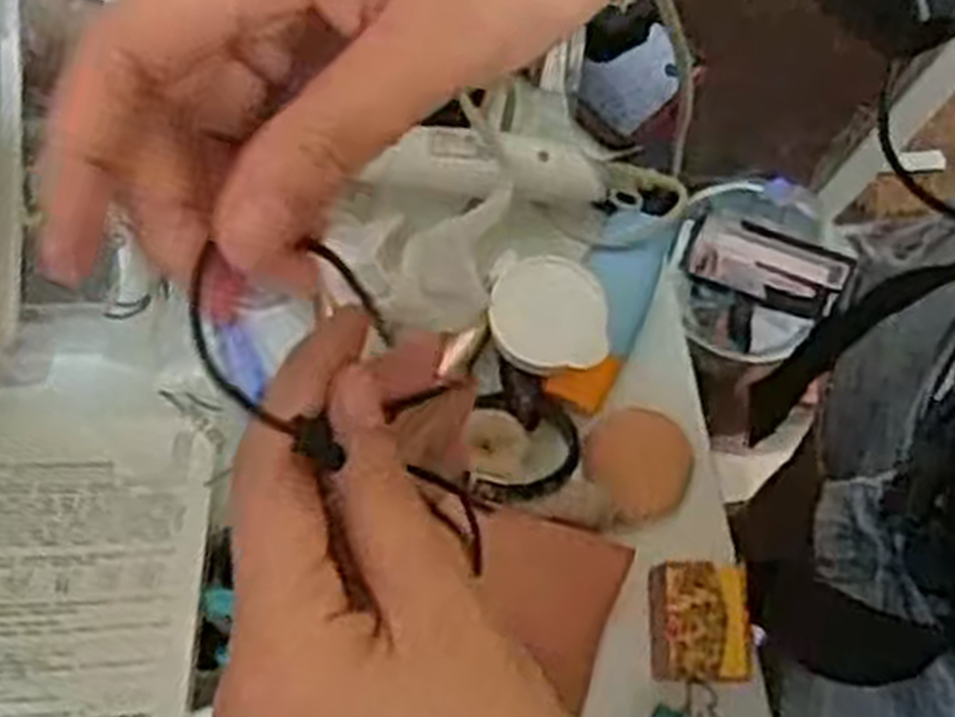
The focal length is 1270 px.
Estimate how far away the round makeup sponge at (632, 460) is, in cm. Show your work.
Endpoints: (634, 405), (634, 529)
Physical span ≈ 6.3 cm
Apparent span = 529 − 405 = 124 px
Depth = focal length × physical span / apparent span = 1270 × 6.3 / 124 = 64.5 cm
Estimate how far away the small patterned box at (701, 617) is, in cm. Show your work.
Endpoints: (701, 561), (701, 686)
Physical span ≈ 5.9 cm
Apparent span = 686 − 561 = 125 px
Depth = focal length × physical span / apparent span = 1270 × 5.9 / 125 = 59.9 cm
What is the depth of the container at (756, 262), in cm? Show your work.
Endpoints: (765, 179), (765, 365)
Physical span ≈ 19.4 cm
Apparent span = 365 − 179 = 186 px
Depth = focal length × physical span / apparent span = 1270 × 19.4 / 186 = 132.5 cm
